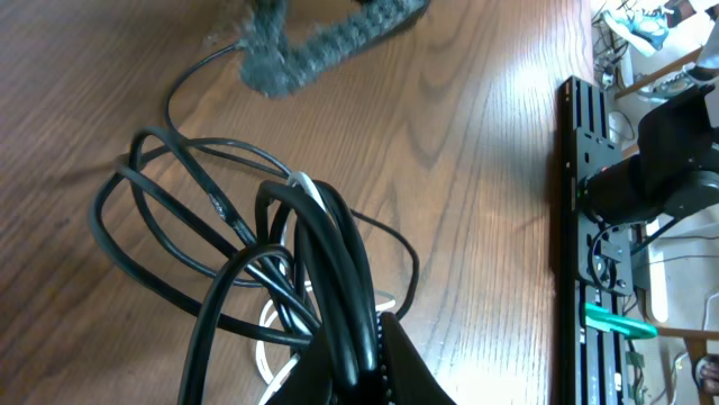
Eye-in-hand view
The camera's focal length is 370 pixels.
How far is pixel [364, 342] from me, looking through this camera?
Its depth is about 0.072 m.

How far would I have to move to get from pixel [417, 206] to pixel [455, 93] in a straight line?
About 0.171 m, straight-line.

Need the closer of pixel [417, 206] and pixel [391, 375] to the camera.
Pixel [391, 375] is closer to the camera.

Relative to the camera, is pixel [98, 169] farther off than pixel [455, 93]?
No.

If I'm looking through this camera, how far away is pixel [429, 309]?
It's roughly 0.332 m from the lens.

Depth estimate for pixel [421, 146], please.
The camera is 0.403 m from pixel [421, 146].

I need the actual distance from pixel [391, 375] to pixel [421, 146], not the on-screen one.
Roughly 0.356 m in a straight line.

